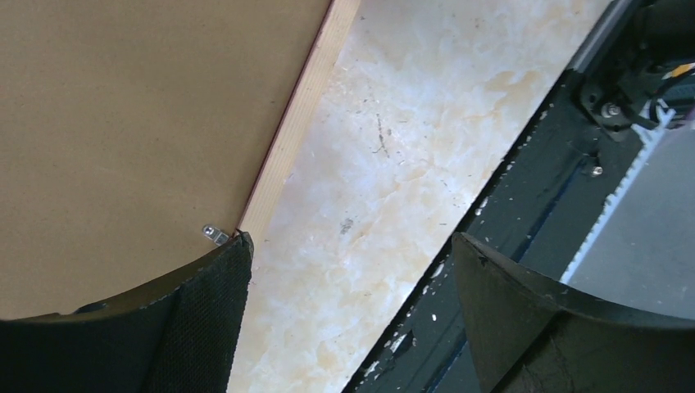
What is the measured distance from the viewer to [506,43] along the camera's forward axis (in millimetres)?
276

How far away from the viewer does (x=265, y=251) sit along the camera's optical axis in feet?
0.778

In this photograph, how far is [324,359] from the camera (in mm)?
263

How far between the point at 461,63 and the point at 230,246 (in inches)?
8.74

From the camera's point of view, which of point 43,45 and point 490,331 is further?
point 43,45

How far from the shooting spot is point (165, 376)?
0.078 metres

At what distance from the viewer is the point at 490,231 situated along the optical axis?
293mm

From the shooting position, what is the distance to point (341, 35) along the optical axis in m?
0.233

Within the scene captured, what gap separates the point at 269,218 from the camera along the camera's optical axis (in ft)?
0.770

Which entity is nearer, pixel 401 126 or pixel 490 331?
pixel 490 331

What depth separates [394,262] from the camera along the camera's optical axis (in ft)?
0.889

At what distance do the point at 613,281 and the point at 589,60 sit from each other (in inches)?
8.47

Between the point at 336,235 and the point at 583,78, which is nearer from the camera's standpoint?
the point at 336,235

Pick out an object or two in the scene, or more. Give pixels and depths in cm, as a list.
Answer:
- board (140, 123): 20.3 cm
- pale rail (299, 123): 23.2 cm

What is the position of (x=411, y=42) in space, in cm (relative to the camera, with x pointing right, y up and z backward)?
(4.1, 11.0, -25.0)

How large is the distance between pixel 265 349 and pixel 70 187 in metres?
0.156

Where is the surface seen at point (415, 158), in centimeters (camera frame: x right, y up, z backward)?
(4.6, 2.8, -26.4)

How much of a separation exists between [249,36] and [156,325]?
190 millimetres
